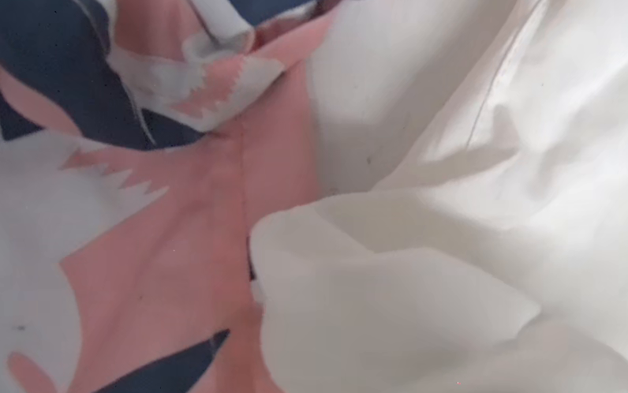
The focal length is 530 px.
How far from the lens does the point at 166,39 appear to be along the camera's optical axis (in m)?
0.146

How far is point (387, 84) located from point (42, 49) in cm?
8.9

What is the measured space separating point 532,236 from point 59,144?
0.137 m

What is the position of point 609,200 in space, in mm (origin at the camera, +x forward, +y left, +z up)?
(177, -108, 0)

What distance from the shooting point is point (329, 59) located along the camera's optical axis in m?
0.171

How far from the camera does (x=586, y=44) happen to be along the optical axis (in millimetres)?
173

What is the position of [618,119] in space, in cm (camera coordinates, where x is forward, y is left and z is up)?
(17.5, -10.9, 2.7)

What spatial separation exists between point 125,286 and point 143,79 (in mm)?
48

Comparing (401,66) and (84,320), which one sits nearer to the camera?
(84,320)

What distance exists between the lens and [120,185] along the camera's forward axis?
0.158 m

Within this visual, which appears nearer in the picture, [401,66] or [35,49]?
[35,49]

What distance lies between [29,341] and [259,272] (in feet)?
0.187

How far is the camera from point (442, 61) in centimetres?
17.5

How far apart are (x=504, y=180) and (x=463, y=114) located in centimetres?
2.4

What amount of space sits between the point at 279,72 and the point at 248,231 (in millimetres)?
42

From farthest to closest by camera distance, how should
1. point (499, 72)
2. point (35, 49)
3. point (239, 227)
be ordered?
point (499, 72) > point (239, 227) > point (35, 49)

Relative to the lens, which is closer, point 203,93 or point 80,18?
point 80,18

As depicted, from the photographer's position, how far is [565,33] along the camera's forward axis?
17.1 cm

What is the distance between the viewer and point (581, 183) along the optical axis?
172 millimetres

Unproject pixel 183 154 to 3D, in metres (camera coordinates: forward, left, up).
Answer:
(0.157, 0.032, 0.009)

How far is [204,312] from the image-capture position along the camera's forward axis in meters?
0.139

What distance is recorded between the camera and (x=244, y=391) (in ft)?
0.434

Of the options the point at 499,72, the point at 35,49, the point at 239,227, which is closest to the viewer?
the point at 35,49
